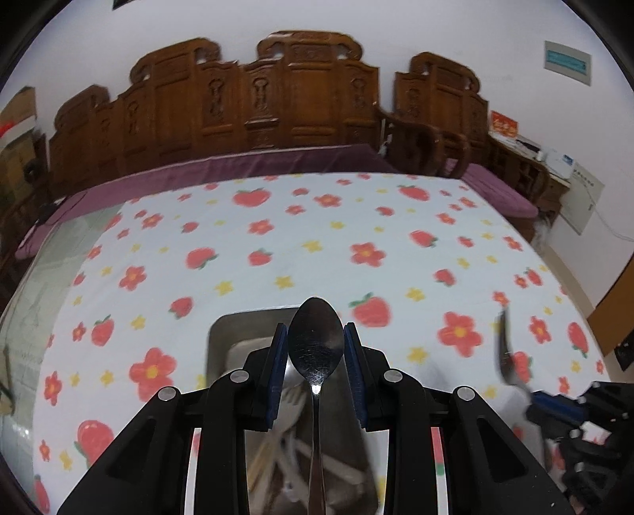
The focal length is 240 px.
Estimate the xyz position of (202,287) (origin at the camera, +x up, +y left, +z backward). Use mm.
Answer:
(-25, 159, -313)

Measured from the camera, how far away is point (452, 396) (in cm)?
6.5

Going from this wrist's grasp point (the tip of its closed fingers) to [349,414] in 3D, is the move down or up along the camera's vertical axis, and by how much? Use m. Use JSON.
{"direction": "down", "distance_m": 0.105}

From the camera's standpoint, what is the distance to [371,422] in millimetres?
65

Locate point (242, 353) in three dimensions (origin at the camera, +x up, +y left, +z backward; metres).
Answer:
(-0.092, 0.081, -0.246)

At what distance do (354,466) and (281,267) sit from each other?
26.8cm

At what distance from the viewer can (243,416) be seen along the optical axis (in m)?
0.06

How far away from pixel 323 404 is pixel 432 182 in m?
0.63

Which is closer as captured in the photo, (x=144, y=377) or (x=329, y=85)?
(x=144, y=377)

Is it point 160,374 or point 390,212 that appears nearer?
point 160,374

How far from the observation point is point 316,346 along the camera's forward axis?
11.1 centimetres

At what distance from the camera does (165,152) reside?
0.96m

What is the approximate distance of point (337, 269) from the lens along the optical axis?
1.135 feet

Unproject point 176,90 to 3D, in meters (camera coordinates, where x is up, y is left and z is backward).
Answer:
(0.887, 0.694, -0.810)

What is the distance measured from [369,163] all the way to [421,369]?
3.019 ft

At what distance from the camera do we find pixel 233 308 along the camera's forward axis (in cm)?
29.1

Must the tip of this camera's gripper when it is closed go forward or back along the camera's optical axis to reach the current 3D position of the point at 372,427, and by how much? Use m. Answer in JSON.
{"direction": "back", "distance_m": 0.065}

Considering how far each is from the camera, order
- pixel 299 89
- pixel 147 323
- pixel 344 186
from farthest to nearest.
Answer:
pixel 299 89, pixel 344 186, pixel 147 323

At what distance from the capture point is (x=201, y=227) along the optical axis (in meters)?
0.41

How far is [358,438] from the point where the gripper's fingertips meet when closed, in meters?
0.14

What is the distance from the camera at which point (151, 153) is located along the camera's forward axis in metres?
0.94

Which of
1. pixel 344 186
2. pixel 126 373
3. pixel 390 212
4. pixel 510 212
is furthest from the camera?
pixel 510 212

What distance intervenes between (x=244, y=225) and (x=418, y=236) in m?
0.31

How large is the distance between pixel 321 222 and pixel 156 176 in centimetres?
92.4

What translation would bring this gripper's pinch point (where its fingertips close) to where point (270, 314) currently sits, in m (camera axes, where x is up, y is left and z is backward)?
(-0.009, 0.044, -0.099)

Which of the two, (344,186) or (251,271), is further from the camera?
(344,186)

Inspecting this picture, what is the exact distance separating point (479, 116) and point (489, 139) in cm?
16.6
